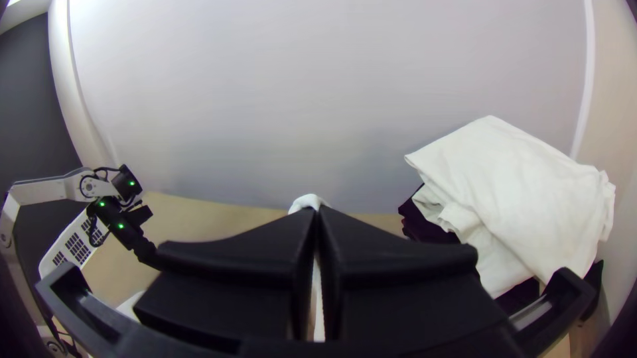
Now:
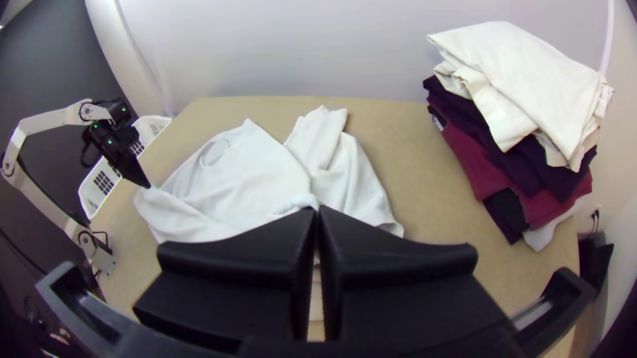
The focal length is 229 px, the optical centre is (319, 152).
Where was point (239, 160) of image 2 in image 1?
hidden
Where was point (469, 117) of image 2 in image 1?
hidden
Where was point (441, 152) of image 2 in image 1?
hidden
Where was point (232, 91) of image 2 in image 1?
[186, 190]
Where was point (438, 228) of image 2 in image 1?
out of view
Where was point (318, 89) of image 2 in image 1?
[276, 198]
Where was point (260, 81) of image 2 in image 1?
[214, 185]
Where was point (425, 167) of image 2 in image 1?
hidden
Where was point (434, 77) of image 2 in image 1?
[411, 204]
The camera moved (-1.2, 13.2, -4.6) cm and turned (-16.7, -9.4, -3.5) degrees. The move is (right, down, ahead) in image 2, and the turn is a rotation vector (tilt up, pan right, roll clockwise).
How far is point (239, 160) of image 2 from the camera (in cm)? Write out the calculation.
Match in image 1: hidden, so can't triangulate
Depth ~ 49.2 cm
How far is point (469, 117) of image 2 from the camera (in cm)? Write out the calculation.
Match in image 1: hidden, so can't triangulate
Depth ~ 29.8 cm
